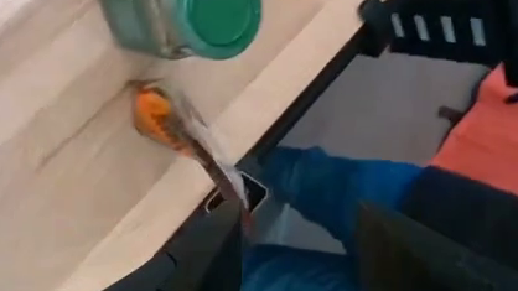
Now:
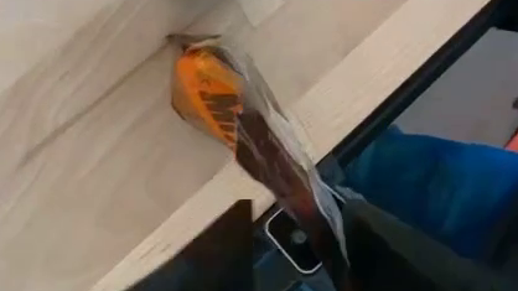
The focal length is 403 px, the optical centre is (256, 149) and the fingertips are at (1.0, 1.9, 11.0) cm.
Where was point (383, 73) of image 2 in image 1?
[279, 95]
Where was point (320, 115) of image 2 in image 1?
[236, 127]
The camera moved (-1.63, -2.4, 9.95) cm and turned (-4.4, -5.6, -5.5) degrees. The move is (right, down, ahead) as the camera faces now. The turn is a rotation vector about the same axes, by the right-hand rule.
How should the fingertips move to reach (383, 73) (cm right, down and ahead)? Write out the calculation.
In image 1: (279, 95)
Lens distortion: small
With the camera's turn undone = (279, 95) rotated by (4.4, 5.6, 5.5) degrees = (326, 67)
Shift in x = 326 − 383 = -57 px
Pixels from centre = 326 − 256 = 70 px
Depth = (focal length × move right − pixels from centre × move ahead) / shift = (403 × (-1.63) − 70 × 9.95) / (-57) = (-656.89 − 696.5) / (-57) = -1353.39 / (-57) = 23.7 cm
Right of the camera = (x − centre x) × depth / focal length = (383 − 256) × 23.7 / 403 = 7.5 cm
Down from the camera = (y − centre y) × depth / focal length = (73 − 149) × 23.7 / 403 = -4.5 cm
From the fingertips = (right, down, depth) − fingertips = (7.5, -4.5, 23.7) − (1.0, 1.9, 11.0) = (6.5, -6.4, 12.7) cm
Between the fingers? no
